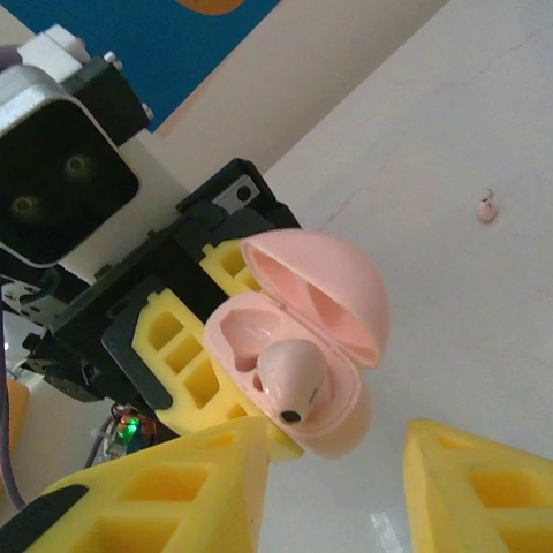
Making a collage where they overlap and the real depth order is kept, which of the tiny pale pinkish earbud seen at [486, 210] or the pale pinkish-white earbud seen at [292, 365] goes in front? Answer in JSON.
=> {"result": "the pale pinkish-white earbud"}
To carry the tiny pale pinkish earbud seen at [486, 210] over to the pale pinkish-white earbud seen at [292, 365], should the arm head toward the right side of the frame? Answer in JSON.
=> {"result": "no"}
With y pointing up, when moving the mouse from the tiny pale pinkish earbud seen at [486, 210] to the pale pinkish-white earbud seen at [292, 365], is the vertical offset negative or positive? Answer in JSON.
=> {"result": "negative"}
